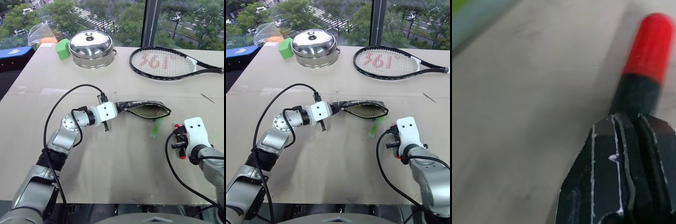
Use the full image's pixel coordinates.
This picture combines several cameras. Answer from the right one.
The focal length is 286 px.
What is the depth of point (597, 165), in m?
0.07
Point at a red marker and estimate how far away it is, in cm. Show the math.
Pixel: (648, 55)
Edge pixels: (626, 60), (665, 74)
Size in pixels = √((665 - 626)² + (74 - 60)²) = 41 px
Real size ≈ 1.6 cm
Depth = focal length × real size / size in pixels = 286 × 1.6 / 41 = 11.2 cm
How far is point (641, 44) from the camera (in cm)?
11.0
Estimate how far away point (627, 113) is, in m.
0.10
